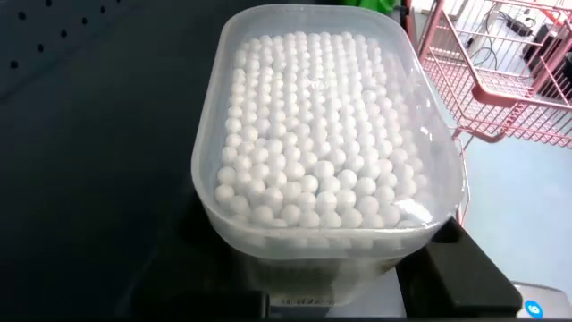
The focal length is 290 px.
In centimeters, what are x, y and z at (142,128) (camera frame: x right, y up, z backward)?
(-9.9, 2.7, -20.5)

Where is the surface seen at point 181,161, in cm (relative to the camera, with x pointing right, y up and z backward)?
(-6.7, 0.3, -19.3)

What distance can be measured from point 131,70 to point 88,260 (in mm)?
161

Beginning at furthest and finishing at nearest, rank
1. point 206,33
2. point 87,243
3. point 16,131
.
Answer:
point 206,33
point 16,131
point 87,243

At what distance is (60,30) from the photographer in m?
0.236

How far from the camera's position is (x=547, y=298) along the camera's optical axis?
2.642 ft

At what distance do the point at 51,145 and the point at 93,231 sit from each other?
0.075 m

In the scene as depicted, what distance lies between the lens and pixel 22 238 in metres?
0.154

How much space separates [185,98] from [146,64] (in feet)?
0.197

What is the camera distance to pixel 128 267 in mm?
149

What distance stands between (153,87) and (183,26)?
107 millimetres

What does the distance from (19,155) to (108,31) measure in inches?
5.99

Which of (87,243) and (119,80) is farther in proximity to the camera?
(119,80)

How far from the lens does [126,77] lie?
238 millimetres

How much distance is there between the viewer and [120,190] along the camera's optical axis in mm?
176

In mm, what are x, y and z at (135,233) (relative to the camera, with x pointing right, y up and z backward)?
(-81, -37, -160)

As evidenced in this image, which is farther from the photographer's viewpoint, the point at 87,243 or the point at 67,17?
the point at 67,17

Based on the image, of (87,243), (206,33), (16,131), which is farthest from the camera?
(206,33)

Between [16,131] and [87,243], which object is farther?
[16,131]

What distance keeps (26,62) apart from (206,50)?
5.25 inches

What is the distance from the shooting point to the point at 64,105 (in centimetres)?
21.1

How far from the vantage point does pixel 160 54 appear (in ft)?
0.863

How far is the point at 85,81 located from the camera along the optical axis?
9.01 inches
